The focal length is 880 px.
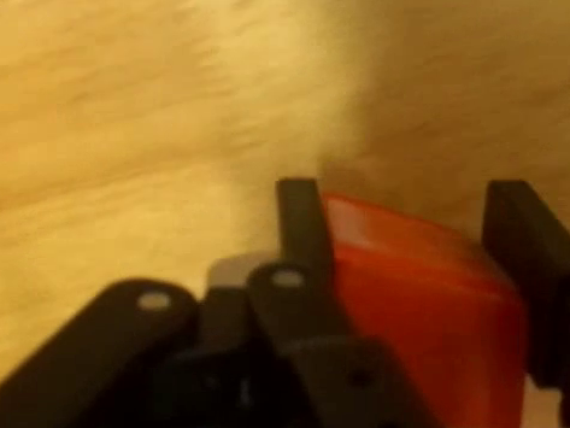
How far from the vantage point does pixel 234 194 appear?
199 mm

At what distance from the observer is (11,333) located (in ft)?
0.729

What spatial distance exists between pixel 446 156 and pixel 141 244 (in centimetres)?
7.3

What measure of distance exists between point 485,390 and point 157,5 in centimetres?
10.4

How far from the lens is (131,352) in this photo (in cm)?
10.7

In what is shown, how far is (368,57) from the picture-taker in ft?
0.605

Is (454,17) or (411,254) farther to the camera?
(454,17)

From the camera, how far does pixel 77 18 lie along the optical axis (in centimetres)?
19.4

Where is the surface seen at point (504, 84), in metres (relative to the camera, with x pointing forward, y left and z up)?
(0.181, -0.044, 0.026)

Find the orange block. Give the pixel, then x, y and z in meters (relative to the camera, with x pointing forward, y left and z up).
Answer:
[435, 328], at (0.145, -0.024, -0.018)

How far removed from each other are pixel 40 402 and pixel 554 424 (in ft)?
0.443

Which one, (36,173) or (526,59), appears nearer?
(526,59)

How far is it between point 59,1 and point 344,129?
69 millimetres

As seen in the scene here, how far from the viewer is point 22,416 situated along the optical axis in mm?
96

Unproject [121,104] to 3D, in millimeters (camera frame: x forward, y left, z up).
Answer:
(198, 37, 25)

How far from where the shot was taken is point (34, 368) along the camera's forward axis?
0.340 ft

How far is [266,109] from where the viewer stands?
0.192m

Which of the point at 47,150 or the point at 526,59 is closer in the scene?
the point at 526,59
